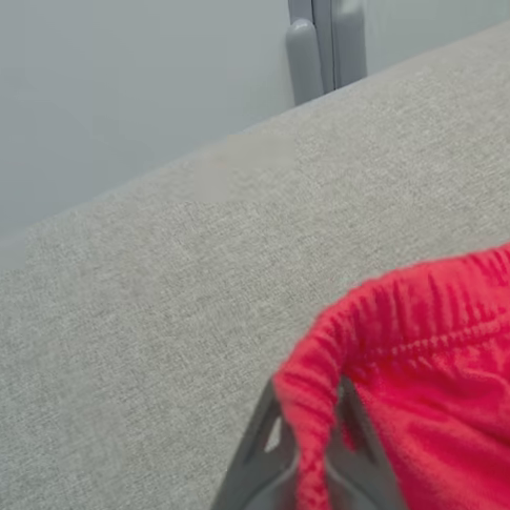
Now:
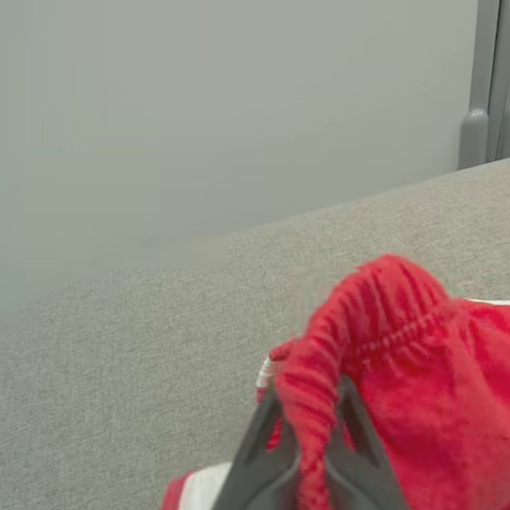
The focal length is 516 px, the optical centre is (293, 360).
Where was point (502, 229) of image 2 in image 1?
[304, 215]
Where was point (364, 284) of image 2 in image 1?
moved
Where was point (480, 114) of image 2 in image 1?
[304, 25]
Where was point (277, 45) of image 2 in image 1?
out of view
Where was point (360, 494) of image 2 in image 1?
on the gripper
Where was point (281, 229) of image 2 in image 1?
[34, 245]
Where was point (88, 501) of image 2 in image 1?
out of view
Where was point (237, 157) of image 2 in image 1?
[17, 116]
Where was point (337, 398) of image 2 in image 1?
on the gripper
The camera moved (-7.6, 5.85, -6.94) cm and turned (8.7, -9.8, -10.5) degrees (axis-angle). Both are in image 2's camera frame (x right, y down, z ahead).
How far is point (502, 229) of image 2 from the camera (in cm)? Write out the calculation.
Match in image 1: (304, 215)
Lens distortion: small
With the camera's turn undone = (304, 215) rotated by (-8.7, 9.8, 10.5) degrees = (411, 307)
Parallax in x = 411 − 502 = -91 px
Pixels from centre = 411 − 293 = 118 px
Depth = (focal length × move right − pixels from centre × move ahead) ÷ parallax = (516 × (-7.6) − 118 × (-6.94)) ÷ (-91) = (-3921.6 − (-818.92)) ÷ (-91) = -3102.68 ÷ (-91) = 34.1 cm
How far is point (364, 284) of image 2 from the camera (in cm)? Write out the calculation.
Match in image 1: it moved, so can't triangulate
Depth by eye ≈ 11.2 cm
